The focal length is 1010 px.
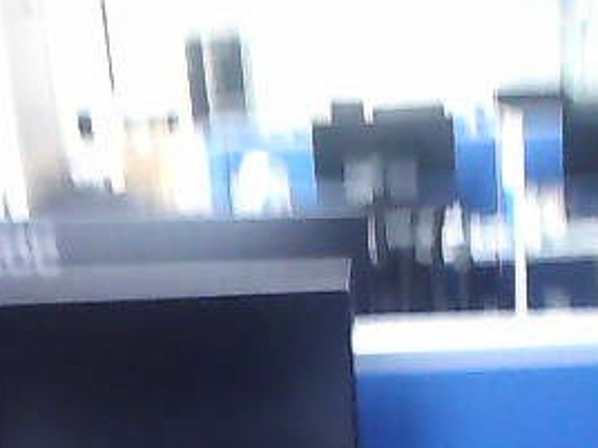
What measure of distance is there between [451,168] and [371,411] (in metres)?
2.825

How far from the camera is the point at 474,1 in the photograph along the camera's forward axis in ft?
15.915

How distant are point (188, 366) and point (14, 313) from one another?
0.109 m

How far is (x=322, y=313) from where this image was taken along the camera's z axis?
64.7 centimetres

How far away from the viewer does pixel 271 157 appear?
3.612 m

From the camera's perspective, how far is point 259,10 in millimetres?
4886

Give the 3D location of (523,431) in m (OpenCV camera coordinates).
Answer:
(0.172, 0.160, 0.763)

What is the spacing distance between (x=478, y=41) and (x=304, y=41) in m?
0.818

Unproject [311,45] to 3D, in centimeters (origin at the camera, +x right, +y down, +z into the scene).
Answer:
(6.7, -82.3, 490.6)

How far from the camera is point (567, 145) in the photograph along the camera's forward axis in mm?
3486

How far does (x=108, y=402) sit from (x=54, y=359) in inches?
1.64

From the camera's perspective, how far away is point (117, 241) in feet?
3.702

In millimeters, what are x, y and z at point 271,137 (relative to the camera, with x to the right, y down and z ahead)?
(-91, -296, 3623)

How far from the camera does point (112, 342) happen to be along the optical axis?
661 mm

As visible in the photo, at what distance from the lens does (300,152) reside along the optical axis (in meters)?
3.599

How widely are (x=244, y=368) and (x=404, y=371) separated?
0.161 meters

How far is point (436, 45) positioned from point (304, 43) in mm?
616

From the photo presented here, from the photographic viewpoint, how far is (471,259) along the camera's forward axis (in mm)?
3397
